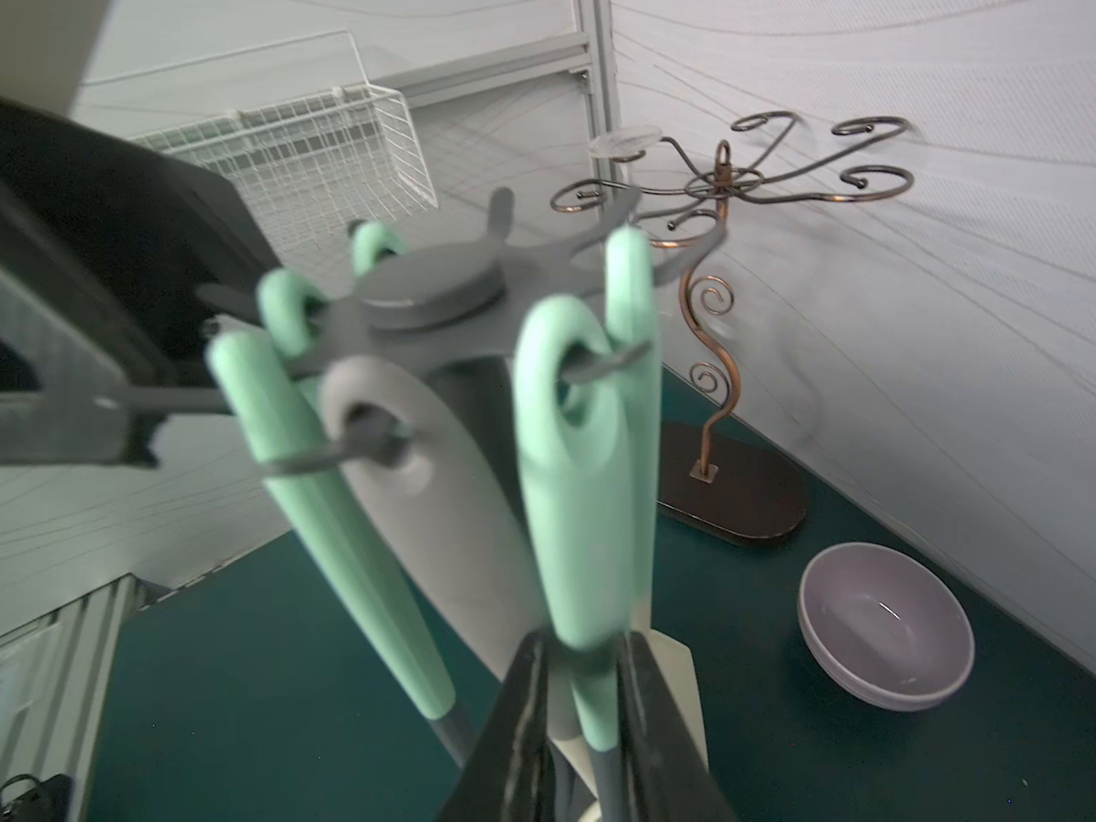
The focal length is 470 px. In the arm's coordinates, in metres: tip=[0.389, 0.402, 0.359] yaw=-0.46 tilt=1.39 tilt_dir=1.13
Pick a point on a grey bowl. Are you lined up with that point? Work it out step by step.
Grey bowl: at (888, 632)
Spot straight below the gripper: (579, 660)
Offset right in the image ≈ 0.230 m
Offset up in the image ≈ 0.162 m
Image right, in the arm's axes = (cos(yaw), sin(yaw)) = (cos(-0.46), sin(-0.46)) = (0.896, -0.444)
Image up, in the arm's axes = (-sin(yaw), cos(yaw)) = (0.444, 0.896)
Move = offset right × image right + offset up × image up = 0.230 × (0.896, -0.444) + 0.162 × (0.444, 0.896) = (0.278, 0.043) m
Target = tip + move = (0.389, 0.402) + (0.278, 0.043) = (0.667, 0.445) m
Distance to move = √(0.278² + 0.043²) = 0.281 m
Lined up (within 0.02 m)? 0.281 ≥ 0.02, so no
